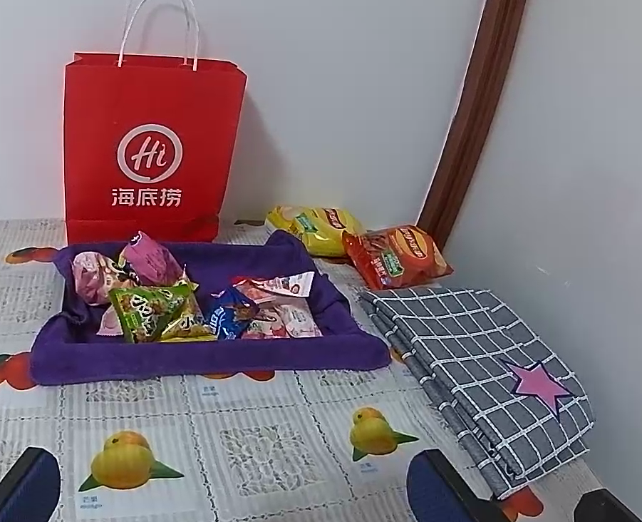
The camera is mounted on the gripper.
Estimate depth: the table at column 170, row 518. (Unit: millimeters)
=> The camera is 274 mm from the table at column 170, row 518.
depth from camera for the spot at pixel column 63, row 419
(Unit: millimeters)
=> Approximately 319 mm.
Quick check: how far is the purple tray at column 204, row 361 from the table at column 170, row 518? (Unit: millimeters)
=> Best guess: 171 mm.
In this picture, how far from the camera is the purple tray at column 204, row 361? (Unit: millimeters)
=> The camera is 418 mm from the purple tray at column 204, row 361.
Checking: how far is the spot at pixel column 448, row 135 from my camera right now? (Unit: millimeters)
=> About 856 mm from the camera.
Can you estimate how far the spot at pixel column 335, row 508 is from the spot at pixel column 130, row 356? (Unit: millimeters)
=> Somewhere around 237 mm.
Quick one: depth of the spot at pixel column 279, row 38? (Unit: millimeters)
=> About 624 mm from the camera.
